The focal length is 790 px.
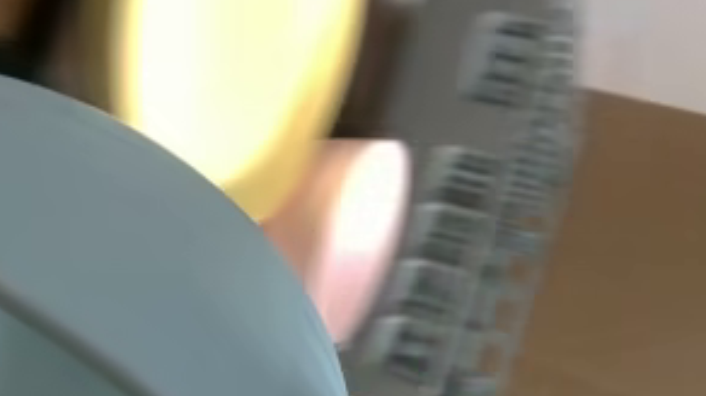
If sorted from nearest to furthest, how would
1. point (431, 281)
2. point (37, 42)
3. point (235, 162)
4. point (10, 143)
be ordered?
1. point (10, 143)
2. point (37, 42)
3. point (235, 162)
4. point (431, 281)

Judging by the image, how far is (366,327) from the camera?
0.519 meters

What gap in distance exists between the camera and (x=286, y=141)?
0.403 m

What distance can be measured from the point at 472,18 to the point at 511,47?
34mm

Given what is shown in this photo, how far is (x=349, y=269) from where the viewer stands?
48.7 centimetres

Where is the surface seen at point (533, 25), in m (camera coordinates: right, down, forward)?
(0.119, -0.113, 0.533)

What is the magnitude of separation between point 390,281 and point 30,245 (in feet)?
1.500

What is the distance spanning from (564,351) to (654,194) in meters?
0.254

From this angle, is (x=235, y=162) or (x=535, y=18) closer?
(x=235, y=162)

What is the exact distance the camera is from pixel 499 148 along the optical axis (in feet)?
1.712

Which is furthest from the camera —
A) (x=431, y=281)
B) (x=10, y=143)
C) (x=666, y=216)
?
(x=666, y=216)

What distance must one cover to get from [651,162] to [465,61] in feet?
2.228

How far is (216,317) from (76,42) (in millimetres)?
198

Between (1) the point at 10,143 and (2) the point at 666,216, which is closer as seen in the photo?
(1) the point at 10,143

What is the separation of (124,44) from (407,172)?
29.5 centimetres

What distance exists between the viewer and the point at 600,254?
111.5 cm

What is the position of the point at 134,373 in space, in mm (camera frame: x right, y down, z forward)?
(-19, 15, 67)

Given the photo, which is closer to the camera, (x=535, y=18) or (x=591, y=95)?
(x=535, y=18)

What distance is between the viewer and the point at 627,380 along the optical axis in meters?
1.069

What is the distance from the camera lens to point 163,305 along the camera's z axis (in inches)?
3.09

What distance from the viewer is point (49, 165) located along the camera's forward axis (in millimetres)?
86

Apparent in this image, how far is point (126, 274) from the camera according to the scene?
78 mm

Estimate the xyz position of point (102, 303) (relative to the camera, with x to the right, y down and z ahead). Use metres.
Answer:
(-0.023, 0.010, 0.071)
